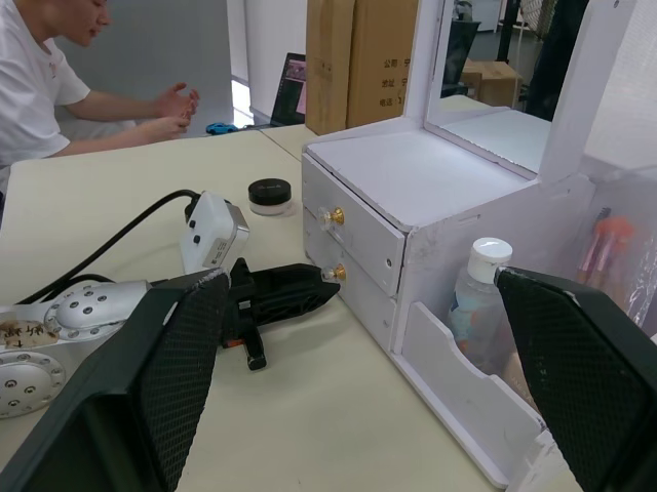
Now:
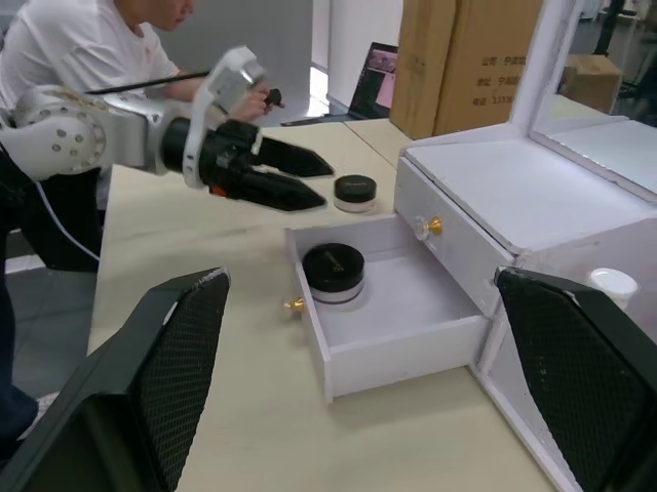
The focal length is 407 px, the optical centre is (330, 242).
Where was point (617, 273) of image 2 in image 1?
[496, 240]
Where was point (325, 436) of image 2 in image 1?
[242, 434]
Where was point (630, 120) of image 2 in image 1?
[512, 110]
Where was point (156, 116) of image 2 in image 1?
moved
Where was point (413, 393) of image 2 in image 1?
[330, 381]
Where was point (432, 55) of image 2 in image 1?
[337, 60]
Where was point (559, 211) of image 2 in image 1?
[446, 190]
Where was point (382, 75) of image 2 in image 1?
[300, 84]
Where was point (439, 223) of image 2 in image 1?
[341, 213]
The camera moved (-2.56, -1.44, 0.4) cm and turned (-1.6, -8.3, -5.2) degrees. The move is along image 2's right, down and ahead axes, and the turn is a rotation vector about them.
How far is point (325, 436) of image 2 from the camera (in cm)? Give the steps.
In image 1: (242, 434)
Lens distortion: small
With the camera's turn undone = (242, 434) rotated by (1.6, 8.3, 5.2) degrees = (287, 410)
Parallax in x = 287 − 325 = -38 px
Pixels from centre = 287 − 330 = -43 px
Depth = (focal length × move right − pixels from centre × move ahead) ÷ parallax = (407 × (-2.56) − (-43) × 0.4) ÷ (-38) = (-1041.92 − (-17.2)) ÷ (-38) = -1024.72 ÷ (-38) = 27.0 cm
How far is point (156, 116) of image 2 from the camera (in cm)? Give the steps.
In image 1: it moved, so can't triangulate
Depth by eye ≈ 31.5 cm
